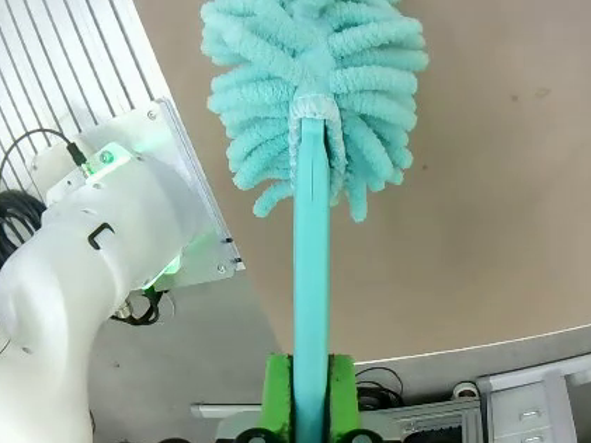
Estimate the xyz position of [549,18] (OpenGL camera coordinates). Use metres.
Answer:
(0.178, 0.141, -0.307)

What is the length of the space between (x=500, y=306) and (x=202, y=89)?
0.315m

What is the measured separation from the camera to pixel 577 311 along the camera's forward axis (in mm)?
402

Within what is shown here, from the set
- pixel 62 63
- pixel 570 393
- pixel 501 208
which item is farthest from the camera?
pixel 570 393

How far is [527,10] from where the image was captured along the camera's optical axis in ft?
1.015

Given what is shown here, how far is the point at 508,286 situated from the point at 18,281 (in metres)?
0.404

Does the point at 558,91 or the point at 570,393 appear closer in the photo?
the point at 558,91

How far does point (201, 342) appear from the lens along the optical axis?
1530mm

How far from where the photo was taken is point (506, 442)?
1212 mm

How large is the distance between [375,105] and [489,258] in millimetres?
308

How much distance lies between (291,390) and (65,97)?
596 millimetres

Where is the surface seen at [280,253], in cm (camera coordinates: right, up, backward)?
(-1.4, -2.9, -47.1)

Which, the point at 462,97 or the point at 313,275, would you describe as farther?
the point at 462,97

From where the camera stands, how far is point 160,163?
1.912 ft

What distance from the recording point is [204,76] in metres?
0.403

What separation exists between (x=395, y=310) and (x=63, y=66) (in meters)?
0.488

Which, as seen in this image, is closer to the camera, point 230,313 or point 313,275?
point 313,275

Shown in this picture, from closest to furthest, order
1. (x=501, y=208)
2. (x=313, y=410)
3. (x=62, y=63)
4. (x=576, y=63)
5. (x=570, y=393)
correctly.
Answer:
(x=313, y=410)
(x=576, y=63)
(x=501, y=208)
(x=62, y=63)
(x=570, y=393)

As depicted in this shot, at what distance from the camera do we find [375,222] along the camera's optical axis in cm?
42.0

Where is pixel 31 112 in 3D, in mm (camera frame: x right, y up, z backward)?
(-359, 152, -627)

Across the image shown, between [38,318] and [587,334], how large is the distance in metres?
1.419

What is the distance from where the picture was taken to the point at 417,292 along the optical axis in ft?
1.440

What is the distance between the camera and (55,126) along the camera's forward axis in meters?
0.628
